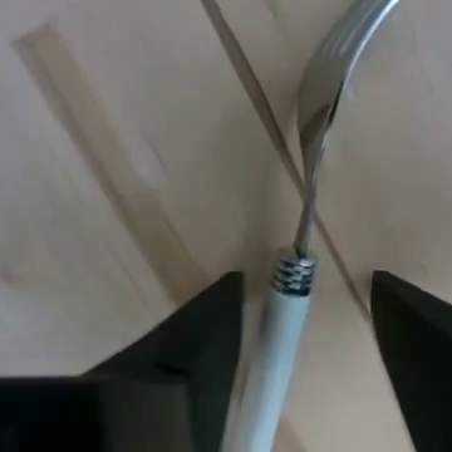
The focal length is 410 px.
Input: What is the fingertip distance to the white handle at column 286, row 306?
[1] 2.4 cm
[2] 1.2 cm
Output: 2
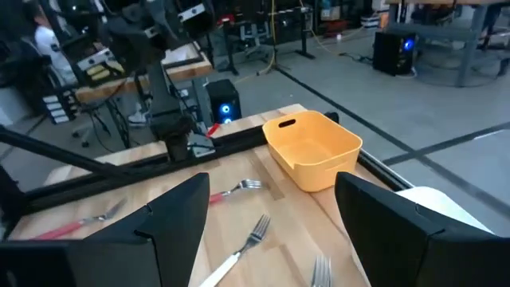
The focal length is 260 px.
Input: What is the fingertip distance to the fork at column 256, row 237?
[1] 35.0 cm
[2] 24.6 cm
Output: 1
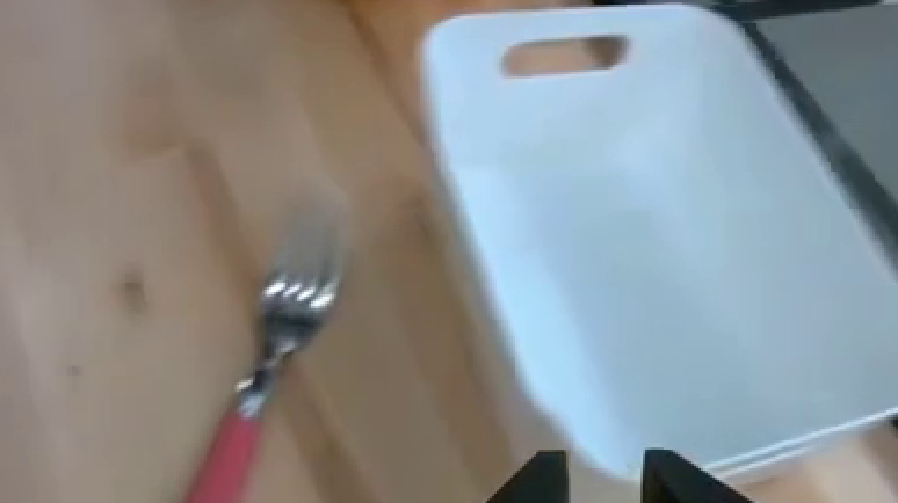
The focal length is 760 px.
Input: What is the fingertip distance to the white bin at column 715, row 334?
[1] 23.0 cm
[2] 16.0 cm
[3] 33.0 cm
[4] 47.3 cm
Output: 1
